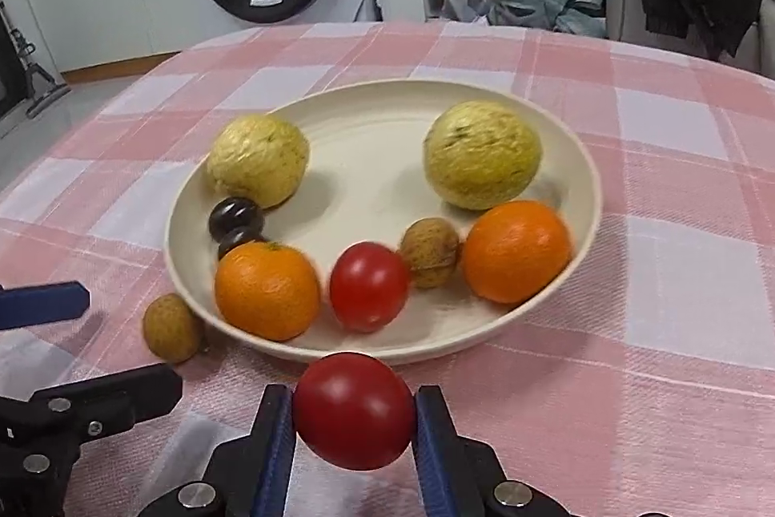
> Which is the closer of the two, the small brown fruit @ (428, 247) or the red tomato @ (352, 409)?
The red tomato
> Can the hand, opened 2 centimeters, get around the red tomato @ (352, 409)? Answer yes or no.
No
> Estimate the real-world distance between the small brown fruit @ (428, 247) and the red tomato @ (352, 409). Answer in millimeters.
Around 86 millimeters
